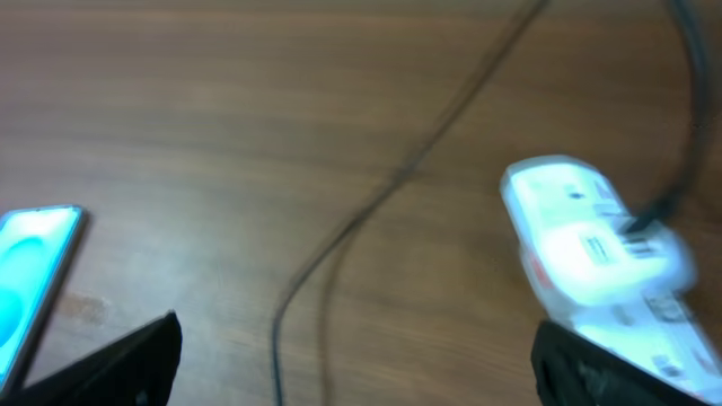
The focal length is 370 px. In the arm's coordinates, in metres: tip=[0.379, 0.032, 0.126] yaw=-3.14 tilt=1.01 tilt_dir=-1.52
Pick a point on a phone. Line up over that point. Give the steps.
Phone: pixel (41, 231)
Spot straight below the gripper: (376, 391)
Error right in the image ≈ -0.262 m
Error up in the image ≈ 0.111 m
Image right, in the arm's axes = (cos(yaw), sin(yaw)) = (cos(-3.14), sin(-3.14)) = (-1.000, -0.002)
Image up, in the arm's axes = (-sin(yaw), cos(yaw)) = (0.002, -1.000)
Move = error right × image right + error up × image up = -0.262 × (-1.000, -0.002) + 0.111 × (0.002, -1.000) = (0.262, -0.110) m
Target = tip + move = (0.379, 0.032) + (0.262, -0.110) = (0.641, -0.078) m
Distance to move = √(0.262² + (-0.110)²) = 0.284 m
Lined up before the move (within 0.02 m)? 0.284 ≥ 0.02, so no
